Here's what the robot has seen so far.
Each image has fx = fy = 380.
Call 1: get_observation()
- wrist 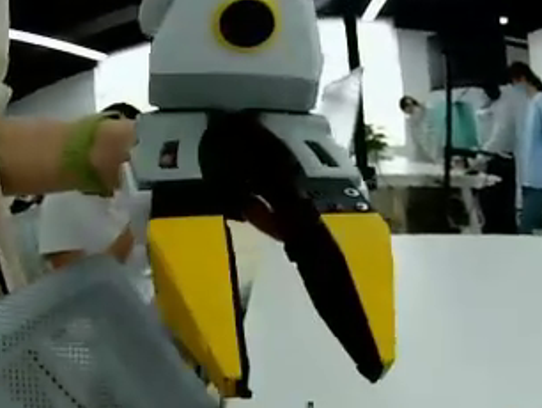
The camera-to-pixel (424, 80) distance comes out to 391.1 cm.
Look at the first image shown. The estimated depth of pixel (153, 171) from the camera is 12.7 cm.
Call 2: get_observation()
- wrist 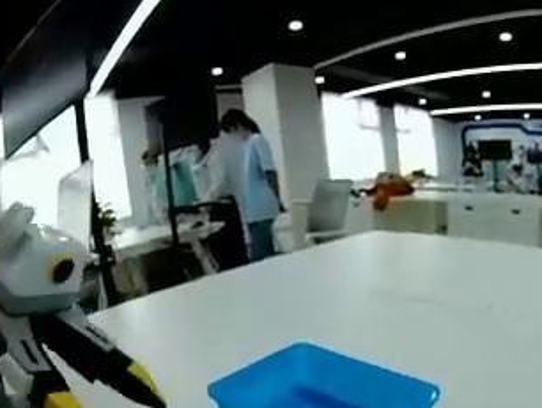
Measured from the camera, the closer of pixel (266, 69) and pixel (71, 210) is pixel (71, 210).
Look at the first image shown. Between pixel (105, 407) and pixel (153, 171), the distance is 15.7 cm.
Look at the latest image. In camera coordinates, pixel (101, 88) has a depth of 402.4 cm.
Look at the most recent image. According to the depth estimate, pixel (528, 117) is 465.1 cm from the camera.
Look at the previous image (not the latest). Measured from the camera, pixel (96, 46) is 405.2 cm away.
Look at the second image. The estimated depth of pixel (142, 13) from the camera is 244.0 cm.
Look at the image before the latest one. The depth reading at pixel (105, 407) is 18.8 cm.
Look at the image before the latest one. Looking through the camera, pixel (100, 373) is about 20.1 cm away.
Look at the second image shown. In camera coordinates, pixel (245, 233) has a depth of 266.5 cm.
